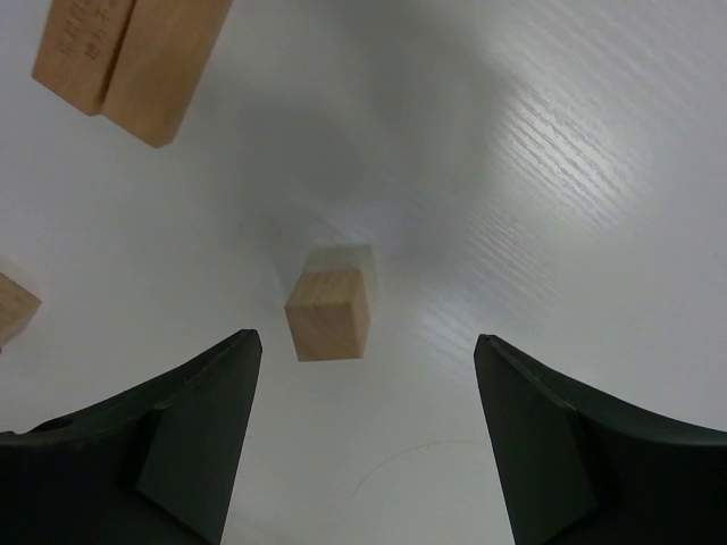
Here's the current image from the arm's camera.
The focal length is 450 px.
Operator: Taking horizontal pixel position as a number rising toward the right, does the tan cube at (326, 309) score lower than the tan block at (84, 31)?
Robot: no
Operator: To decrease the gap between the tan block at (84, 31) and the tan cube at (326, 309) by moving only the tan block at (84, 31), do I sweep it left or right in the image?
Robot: right
